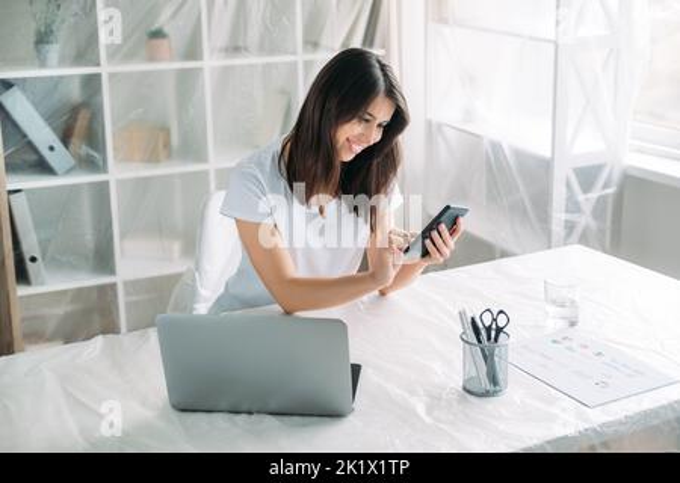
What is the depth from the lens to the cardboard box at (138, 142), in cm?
309.2
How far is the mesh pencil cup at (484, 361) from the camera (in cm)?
156.2
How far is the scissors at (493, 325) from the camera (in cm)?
157.4
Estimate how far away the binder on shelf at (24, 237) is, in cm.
293.2
